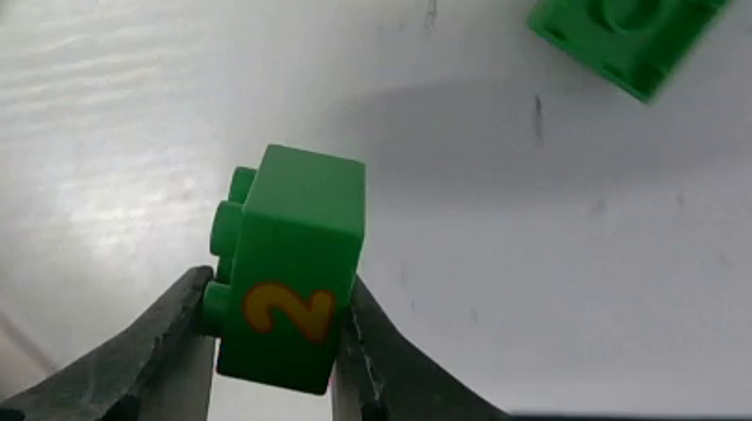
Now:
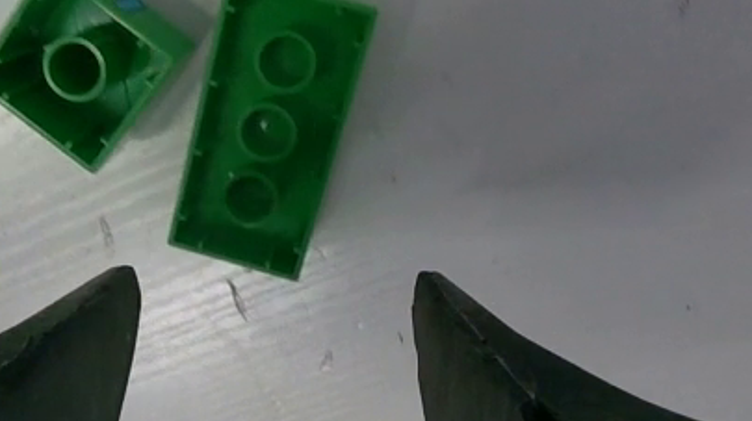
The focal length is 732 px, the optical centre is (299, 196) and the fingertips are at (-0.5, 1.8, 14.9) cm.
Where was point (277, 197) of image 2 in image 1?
[664, 9]
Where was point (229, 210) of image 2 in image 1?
[608, 9]
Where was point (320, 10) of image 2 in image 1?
out of view
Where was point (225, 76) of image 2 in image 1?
out of view
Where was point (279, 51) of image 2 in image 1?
out of view
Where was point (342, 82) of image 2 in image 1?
out of view
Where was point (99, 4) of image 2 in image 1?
out of view
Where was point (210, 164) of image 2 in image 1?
out of view
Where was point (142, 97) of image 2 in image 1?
out of view
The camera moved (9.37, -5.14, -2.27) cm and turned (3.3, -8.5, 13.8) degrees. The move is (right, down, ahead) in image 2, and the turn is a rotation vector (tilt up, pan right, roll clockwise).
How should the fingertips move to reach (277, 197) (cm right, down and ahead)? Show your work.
In image 1: (664, 9)
Lens distortion: small
Without the rotation = (664, 9) rotated by (-3.3, 8.5, -13.8) degrees = (746, -61)
Parallax in x = 746 − 277 = 469 px
Pixels from centre = 746 − 299 = 447 px
Depth = (focal length × move right − pixels from centre × move ahead) / parallax = (732 × 9.37 − 447 × (-2.27)) / 469 = (6858.84 − (-1014.69)) / 469 = 7873.53 / 469 = 16.8 cm
Right of the camera = (x − centre x) × depth / focal length = (277 − 299) × 16.8 / 732 = -0.5 cm
Down from the camera = (y − centre y) × depth / focal length = (197 − 196) × 16.8 / 732 = 0.0 cm
From the fingertips = (right, down, depth) − fingertips = (-0.5, 0.0, 16.8) − (-0.5, 1.8, 14.9) = (0.0, -1.8, 1.9) cm
Between the fingers? no
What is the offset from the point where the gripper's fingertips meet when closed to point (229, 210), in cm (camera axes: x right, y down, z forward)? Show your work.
In image 1: (608, 9)
Lens distortion: small
Without the rotation = (608, 9) rotated by (-3.3, 8.5, -13.8) degrees = (684, -44)
Parallax in x = 684 − 229 = 455 px
Pixels from centre = 684 − 299 = 385 px
Depth = (focal length × move right − pixels from centre × move ahead) / parallax = (732 × 9.37 − 385 × (-2.27)) / 455 = (6858.84 − (-873.95)) / 455 = 7732.79 / 455 = 17.0 cm
Right of the camera = (x − centre x) × depth / focal length = (229 − 299) × 17.0 / 732 = -1.6 cm
Down from the camera = (y − centre y) × depth / focal length = (210 − 196) × 17.0 / 732 = 0.3 cm
From the fingertips = (right, down, depth) − fingertips = (-1.6, 0.3, 17.0) − (-0.5, 1.8, 14.9) = (-1.1, -1.5, 2.1) cm
Between the fingers? no
